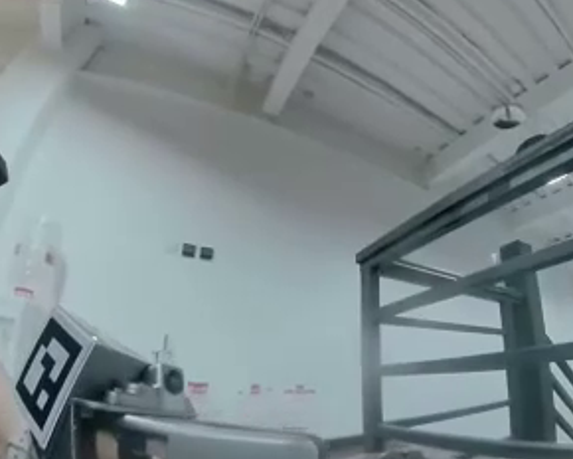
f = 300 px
<question>What's the range from the camera to the surface at (265, 173) in feet?</question>
<answer>The distance between the lens and the surface at (265, 173) is 10.1ft.</answer>
<question>how far away is the surface at (380, 159) from the camera in this shot
Measure in feet.</question>
<answer>From where the picture was taken, the surface at (380, 159) is about 12.0ft away.</answer>
<question>Ranking the surface at (346, 250) and the surface at (188, 258) by distance from the camera, which comes out farther?</question>
<answer>Between the surface at (346, 250) and the surface at (188, 258), the object deeper in the scene is the surface at (346, 250).</answer>
<question>Of the two, the surface at (301, 91) and the surface at (520, 46), which is closest to the camera?</question>
<answer>Depth-wise, of the surface at (301, 91) and the surface at (520, 46), the nearer is the surface at (520, 46).</answer>
<question>Depth estimate for the surface at (330, 44), please. Measure in feet.</question>
<answer>From the viewpoint of this photo, the surface at (330, 44) is 9.3ft away.</answer>
<question>Estimate how far the surface at (330, 44) lies from the surface at (346, 250) in the physical scene. Measure in feet.</question>
<answer>The straight-line distance between the surface at (346, 250) and the surface at (330, 44) is 6.6ft.</answer>
<question>What is the Euclidean distance between the surface at (301, 91) and the surface at (520, 46) in feet?</question>
<answer>From the surface at (301, 91) to the surface at (520, 46) it is 7.5ft.</answer>
